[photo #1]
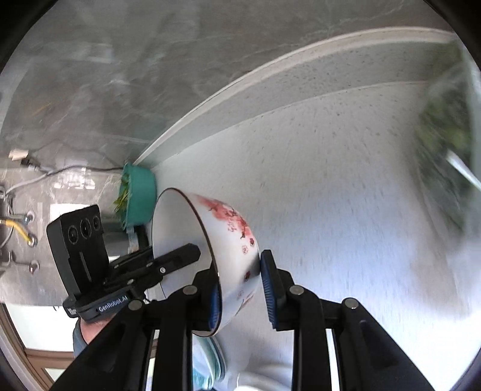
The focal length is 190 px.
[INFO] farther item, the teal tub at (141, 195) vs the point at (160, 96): The teal tub at (141, 195).
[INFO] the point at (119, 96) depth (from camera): 181 mm.
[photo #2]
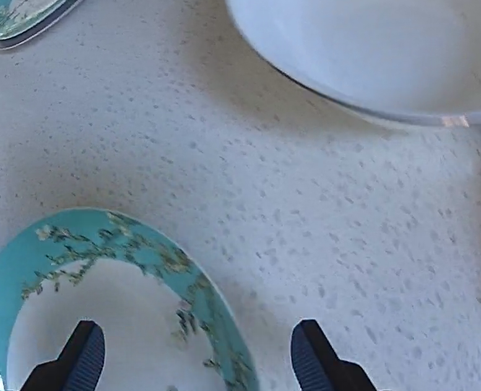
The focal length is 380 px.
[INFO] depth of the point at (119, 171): 222 mm.
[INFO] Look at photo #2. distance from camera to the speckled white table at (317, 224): 177 mm.
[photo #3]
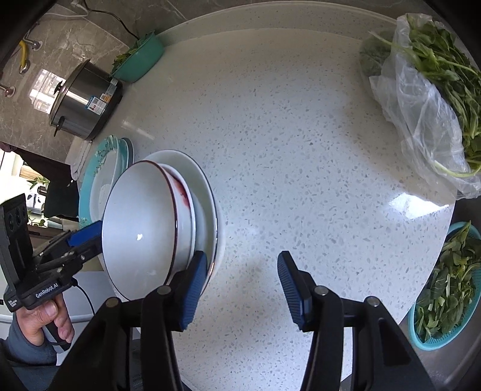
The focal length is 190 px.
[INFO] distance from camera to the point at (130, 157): 267 mm.
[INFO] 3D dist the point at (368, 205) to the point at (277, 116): 131 mm.
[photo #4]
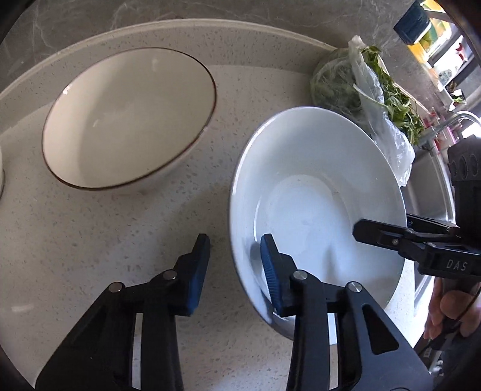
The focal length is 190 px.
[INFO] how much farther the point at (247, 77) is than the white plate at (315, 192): 54 mm.
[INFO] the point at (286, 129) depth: 128 mm.
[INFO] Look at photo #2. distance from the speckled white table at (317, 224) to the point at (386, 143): 53 mm.
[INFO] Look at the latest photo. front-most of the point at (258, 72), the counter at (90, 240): The counter at (90, 240).
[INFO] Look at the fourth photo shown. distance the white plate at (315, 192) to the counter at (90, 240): 205 mm.
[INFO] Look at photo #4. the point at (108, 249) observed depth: 124 mm.
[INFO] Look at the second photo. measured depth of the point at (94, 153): 234 mm.
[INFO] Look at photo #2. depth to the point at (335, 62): 191 mm.
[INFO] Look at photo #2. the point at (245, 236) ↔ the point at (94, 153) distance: 117 mm.
